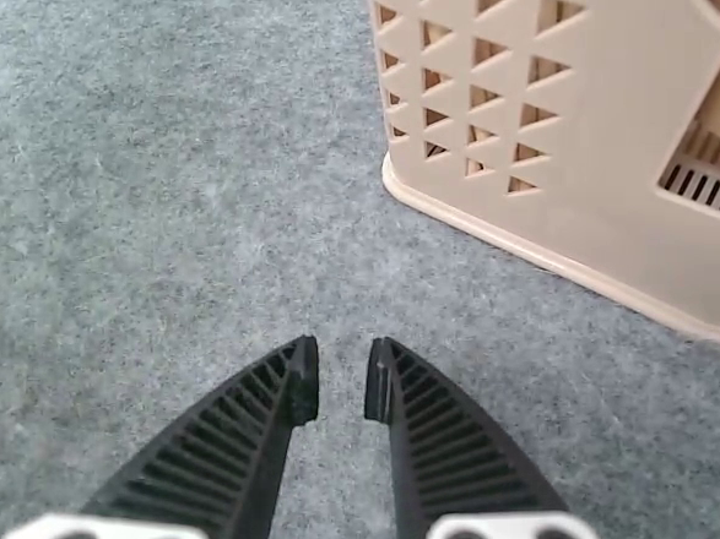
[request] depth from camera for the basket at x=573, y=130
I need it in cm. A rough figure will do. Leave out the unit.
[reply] 14
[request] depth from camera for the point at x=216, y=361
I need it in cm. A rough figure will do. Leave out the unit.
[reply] 19
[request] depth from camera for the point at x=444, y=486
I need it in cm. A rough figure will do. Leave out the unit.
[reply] 9
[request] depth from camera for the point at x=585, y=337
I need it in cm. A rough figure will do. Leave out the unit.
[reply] 18
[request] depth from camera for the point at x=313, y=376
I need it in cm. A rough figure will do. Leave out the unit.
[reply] 12
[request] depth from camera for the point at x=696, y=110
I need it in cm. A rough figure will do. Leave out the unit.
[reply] 12
